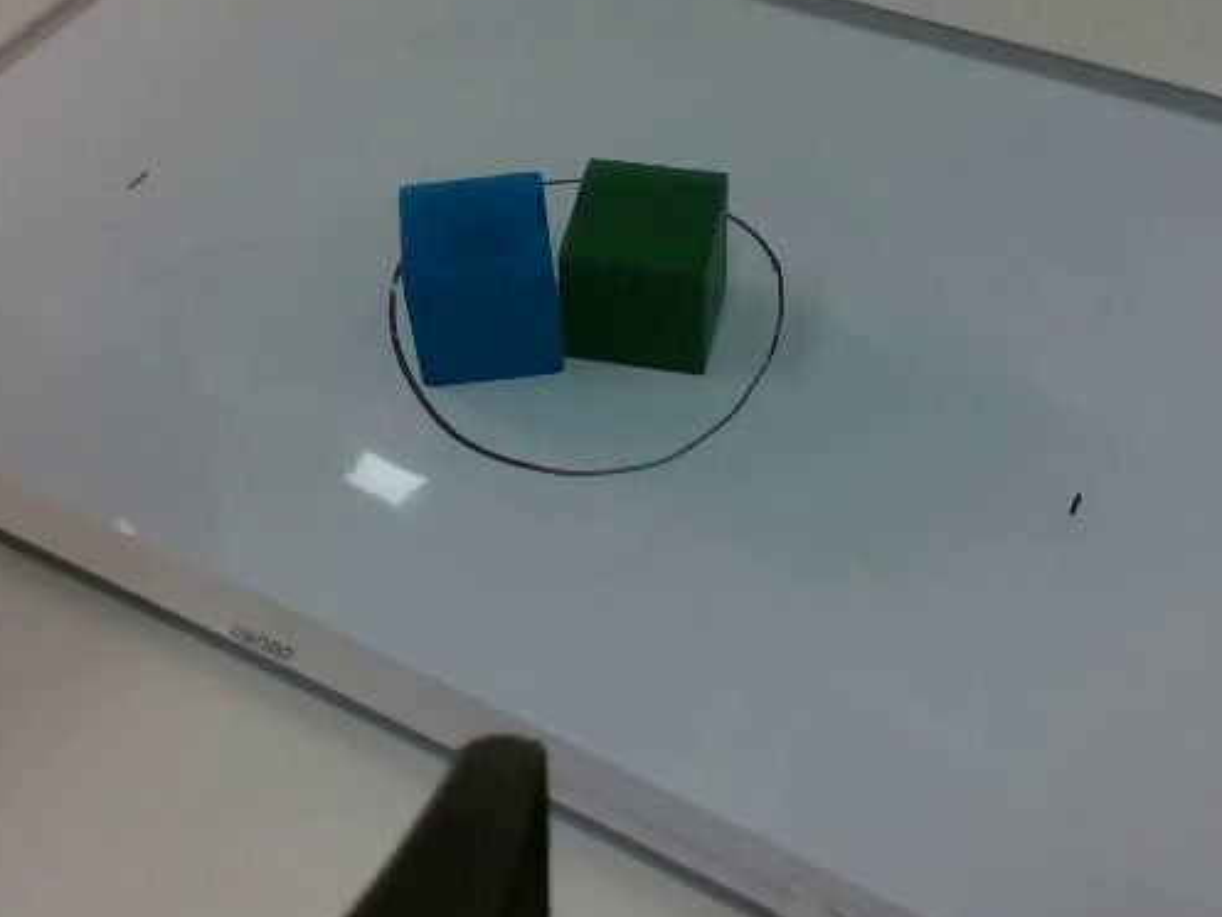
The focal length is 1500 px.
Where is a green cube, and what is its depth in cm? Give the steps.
Pixel: (644, 252)
Edges: (632, 364), (654, 166)
Size in pixels = sqrt((654 - 632)**2 + (364 - 166)**2) = 199 px
Physical size ~ 6.7 cm
Depth = focal length * physical size / size in pixels = 1500 * 6.7 / 199 = 50.5 cm
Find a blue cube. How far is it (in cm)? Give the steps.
Pixel: (474, 235)
Edges: (467, 180), (491, 378)
Size in pixels = sqrt((491 - 467)**2 + (378 - 180)**2) = 199 px
Physical size ~ 6.7 cm
Depth = focal length * physical size / size in pixels = 1500 * 6.7 / 199 = 50.5 cm
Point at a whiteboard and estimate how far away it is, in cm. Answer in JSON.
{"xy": [836, 654], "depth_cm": 44.1}
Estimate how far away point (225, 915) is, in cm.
39.7
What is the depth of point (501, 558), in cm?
46.8
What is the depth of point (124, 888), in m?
0.403
